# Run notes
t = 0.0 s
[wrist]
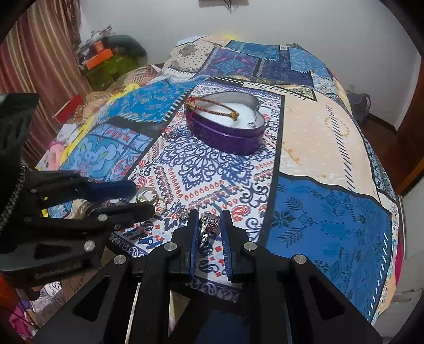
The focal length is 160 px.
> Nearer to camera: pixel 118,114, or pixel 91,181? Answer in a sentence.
Of pixel 118,114 and pixel 91,181, the shallower in depth is pixel 91,181.
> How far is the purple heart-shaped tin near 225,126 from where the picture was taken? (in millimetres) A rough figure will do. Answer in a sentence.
Relative to the camera, the purple heart-shaped tin near 225,126 sits at a depth of 161 mm.
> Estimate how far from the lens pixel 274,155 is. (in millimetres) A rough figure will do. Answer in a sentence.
From where the picture was taken, pixel 274,155 is about 177 mm away.
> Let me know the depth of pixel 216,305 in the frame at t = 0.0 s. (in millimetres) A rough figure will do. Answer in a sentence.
Pixel 216,305 in the frame at t = 0.0 s is at a depth of 74 mm.
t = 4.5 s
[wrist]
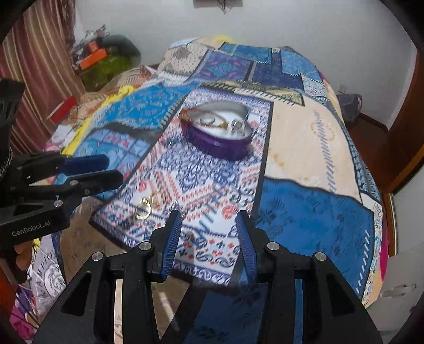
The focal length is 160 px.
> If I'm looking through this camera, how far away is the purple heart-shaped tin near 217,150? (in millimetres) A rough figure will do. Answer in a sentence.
The distance between the camera and the purple heart-shaped tin near 217,150 comes out to 198 mm.
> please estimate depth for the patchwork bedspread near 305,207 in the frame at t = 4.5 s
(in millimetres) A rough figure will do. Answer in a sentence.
The range from the camera to the patchwork bedspread near 305,207 in the frame at t = 4.5 s is 151 mm.
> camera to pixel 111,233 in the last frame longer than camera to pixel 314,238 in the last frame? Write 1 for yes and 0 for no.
1
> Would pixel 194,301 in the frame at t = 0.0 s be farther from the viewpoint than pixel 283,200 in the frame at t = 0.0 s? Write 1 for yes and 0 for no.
0
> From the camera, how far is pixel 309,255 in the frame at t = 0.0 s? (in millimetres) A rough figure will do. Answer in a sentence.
Pixel 309,255 in the frame at t = 0.0 s lies at roughly 88 mm from the camera.
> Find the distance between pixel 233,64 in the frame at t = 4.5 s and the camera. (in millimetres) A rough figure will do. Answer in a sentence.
Measured from the camera, pixel 233,64 in the frame at t = 4.5 s is 518 mm away.
